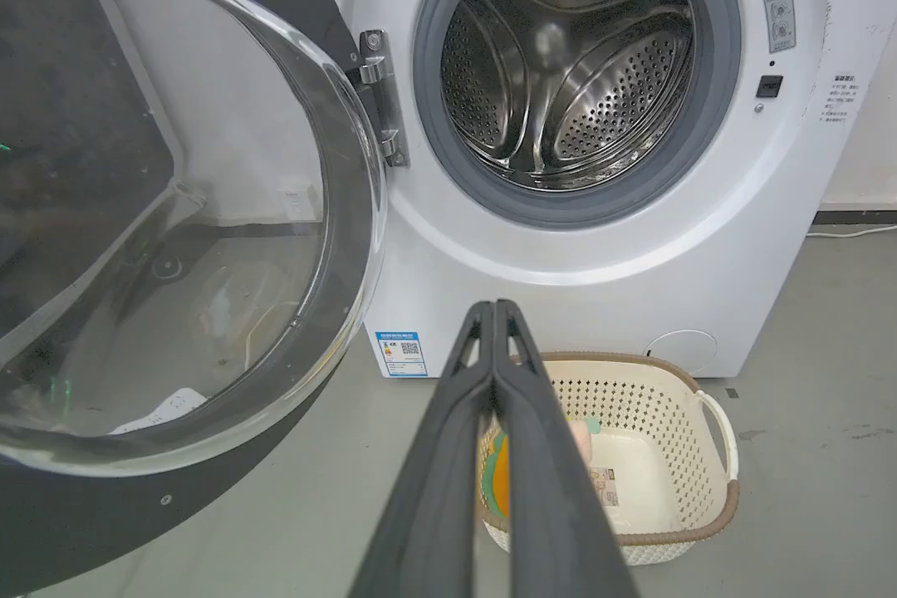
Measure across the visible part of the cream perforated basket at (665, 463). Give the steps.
Actual size ≈ 23.7 cm
Edges: (621, 355), (697, 540)
Size in pixels = sqrt((697 - 621)^2 + (540 - 355)^2) = 200 px
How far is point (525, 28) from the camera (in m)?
0.710
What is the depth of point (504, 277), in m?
0.563
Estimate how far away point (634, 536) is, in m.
0.383
